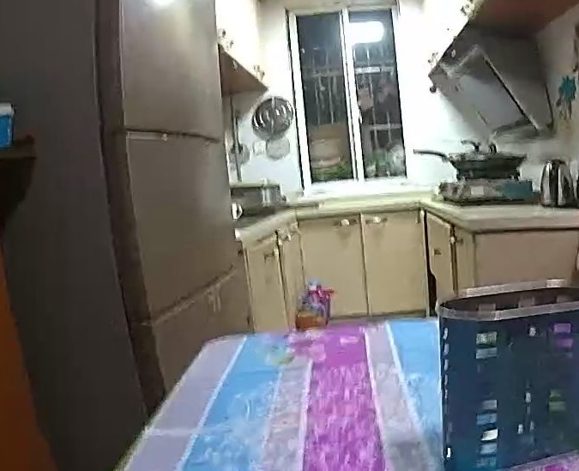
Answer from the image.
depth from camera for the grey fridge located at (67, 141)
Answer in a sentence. The camera is 0.96 m from the grey fridge located at (67, 141).
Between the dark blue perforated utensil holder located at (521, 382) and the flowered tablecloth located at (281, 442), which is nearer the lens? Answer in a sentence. It looks like the dark blue perforated utensil holder is nearer.
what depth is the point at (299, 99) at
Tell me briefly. 3.85 m from the camera.
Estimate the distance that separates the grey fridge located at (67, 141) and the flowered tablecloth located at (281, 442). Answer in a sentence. They're about 0.75 m apart.
